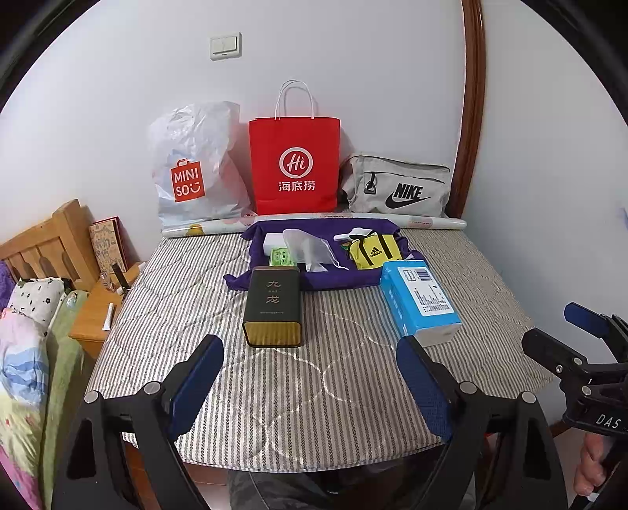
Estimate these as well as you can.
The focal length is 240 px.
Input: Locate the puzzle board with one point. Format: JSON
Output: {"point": null}
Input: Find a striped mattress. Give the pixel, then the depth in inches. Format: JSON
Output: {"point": [306, 385], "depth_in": 11.9}
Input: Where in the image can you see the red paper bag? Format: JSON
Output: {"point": [294, 165]}
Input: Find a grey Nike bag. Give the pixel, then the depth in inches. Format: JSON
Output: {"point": [397, 188], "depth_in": 23.9}
